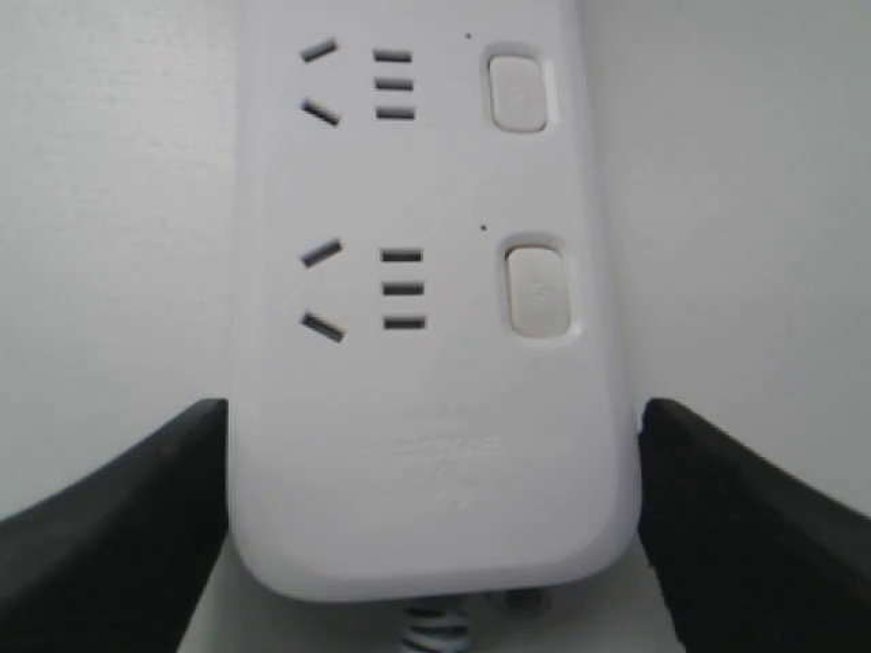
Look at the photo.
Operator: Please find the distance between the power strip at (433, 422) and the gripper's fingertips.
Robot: 1.2 cm.
